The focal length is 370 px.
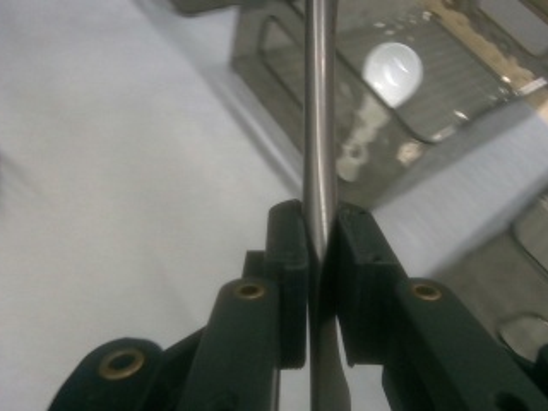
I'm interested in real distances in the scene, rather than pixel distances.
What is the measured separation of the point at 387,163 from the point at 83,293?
0.157m

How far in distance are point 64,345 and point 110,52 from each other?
7.30 inches

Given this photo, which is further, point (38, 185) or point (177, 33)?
point (177, 33)

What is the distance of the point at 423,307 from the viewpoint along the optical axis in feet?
0.208

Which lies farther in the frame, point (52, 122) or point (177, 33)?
point (177, 33)

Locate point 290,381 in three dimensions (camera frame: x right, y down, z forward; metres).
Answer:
(0.008, 0.082, 0.174)

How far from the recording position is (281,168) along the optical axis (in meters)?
0.236

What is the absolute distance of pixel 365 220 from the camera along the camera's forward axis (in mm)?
88

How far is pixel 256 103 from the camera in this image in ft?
0.846

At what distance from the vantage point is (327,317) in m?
0.084

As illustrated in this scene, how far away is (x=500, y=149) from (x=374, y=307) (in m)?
0.292

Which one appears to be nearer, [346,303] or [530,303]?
[346,303]

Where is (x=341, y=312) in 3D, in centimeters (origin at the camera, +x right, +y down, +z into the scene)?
(1.5, 2.3, 8.1)

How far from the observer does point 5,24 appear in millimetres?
238

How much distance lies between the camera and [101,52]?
0.811 ft

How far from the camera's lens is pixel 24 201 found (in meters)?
0.186

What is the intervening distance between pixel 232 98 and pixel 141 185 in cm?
9.1

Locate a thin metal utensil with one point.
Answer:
(319,110)
